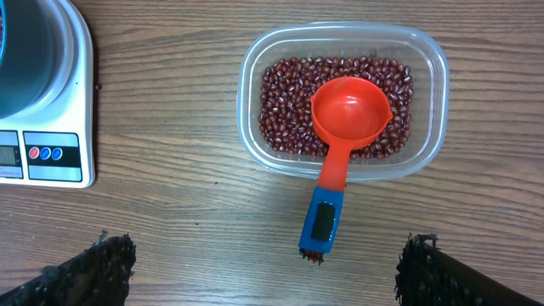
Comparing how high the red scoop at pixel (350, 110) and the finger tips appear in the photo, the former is higher.
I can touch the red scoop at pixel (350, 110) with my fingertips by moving 7 centimeters to the right, 0 centimeters up and 17 centimeters forward.
